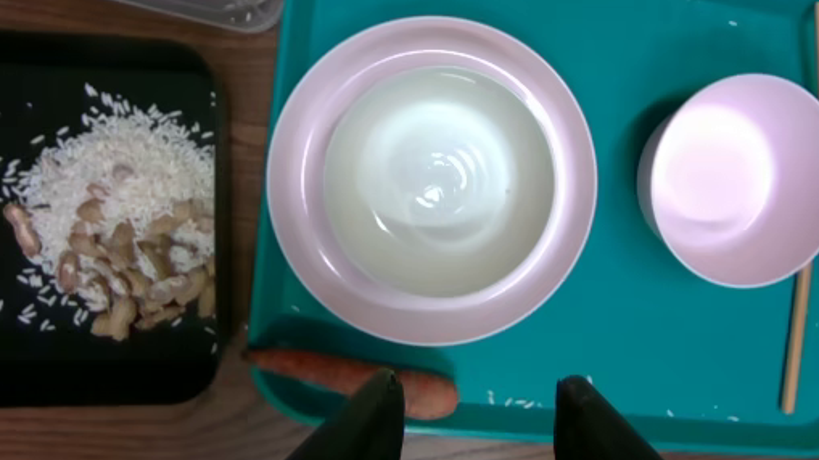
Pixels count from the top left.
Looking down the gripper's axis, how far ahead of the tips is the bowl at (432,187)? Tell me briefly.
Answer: Close to 212 mm.
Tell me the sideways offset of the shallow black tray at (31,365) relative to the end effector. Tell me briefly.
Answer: From here, 257 mm to the left.
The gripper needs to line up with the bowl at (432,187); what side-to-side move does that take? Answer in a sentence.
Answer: It comes to 29 mm to the left.
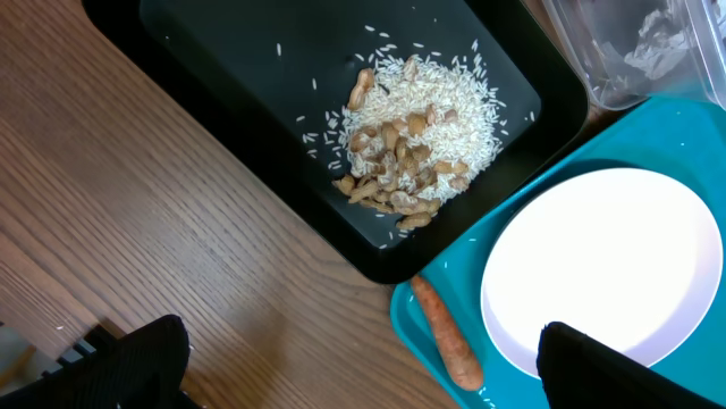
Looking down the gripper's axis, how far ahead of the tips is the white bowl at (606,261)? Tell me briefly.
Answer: Close to 177 mm.
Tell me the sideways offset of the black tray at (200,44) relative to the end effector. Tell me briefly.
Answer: From here, 110 mm to the left.
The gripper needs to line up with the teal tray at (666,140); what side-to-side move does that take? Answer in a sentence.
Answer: It comes to 226 mm to the right.
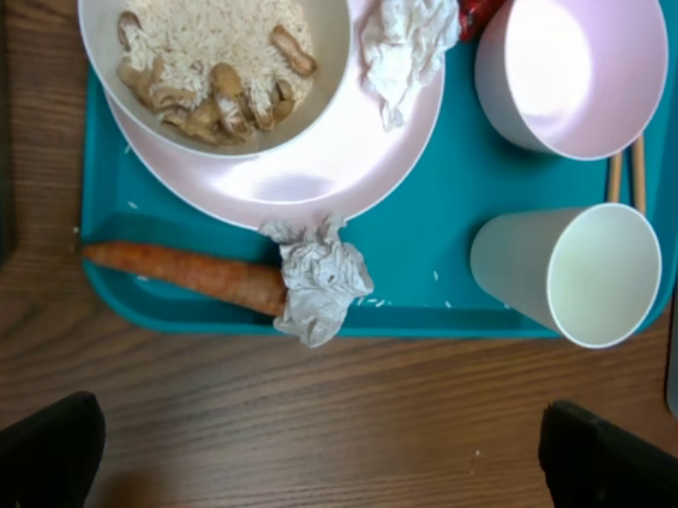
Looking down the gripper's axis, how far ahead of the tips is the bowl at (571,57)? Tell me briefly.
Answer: Close to 266 mm.
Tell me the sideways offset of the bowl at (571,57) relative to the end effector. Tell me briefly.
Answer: From here, 168 mm to the right.
